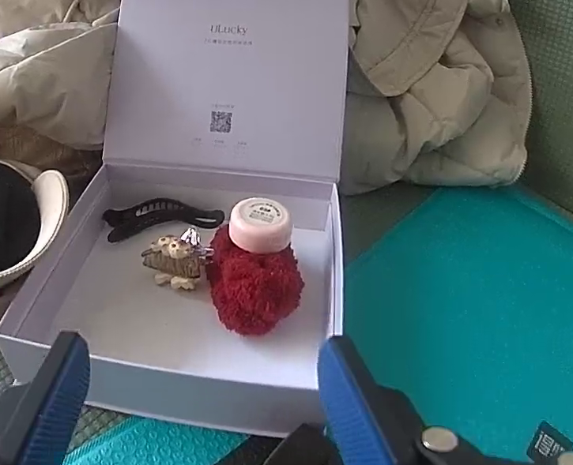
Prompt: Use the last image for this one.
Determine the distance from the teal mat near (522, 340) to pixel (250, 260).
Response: ~0.255 metres.

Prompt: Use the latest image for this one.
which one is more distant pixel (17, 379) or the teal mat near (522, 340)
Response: The teal mat near (522, 340).

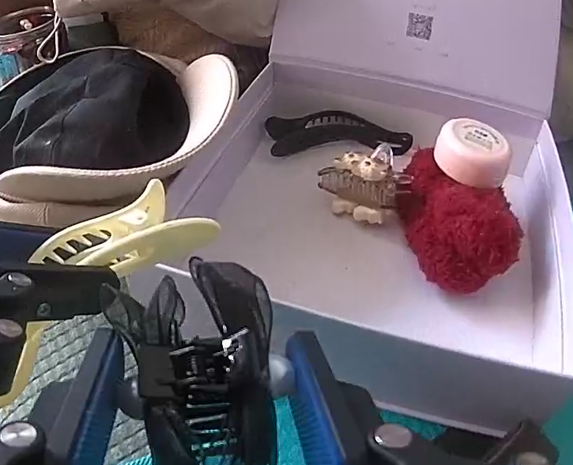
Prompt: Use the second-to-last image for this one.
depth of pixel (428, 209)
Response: ~0.523 metres.

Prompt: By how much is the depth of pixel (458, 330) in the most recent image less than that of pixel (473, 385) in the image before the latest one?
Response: 0.092 metres.

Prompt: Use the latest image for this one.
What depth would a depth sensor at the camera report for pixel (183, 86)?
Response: ~0.343 metres.

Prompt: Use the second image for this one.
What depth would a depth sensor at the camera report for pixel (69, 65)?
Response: ~0.362 metres.

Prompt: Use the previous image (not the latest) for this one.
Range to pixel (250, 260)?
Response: ~0.365 metres.

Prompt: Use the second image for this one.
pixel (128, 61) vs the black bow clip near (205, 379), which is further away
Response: Pixel (128, 61).

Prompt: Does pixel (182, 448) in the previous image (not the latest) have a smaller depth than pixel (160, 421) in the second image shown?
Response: No.

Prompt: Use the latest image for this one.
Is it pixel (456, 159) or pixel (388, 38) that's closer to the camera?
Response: Pixel (456, 159).

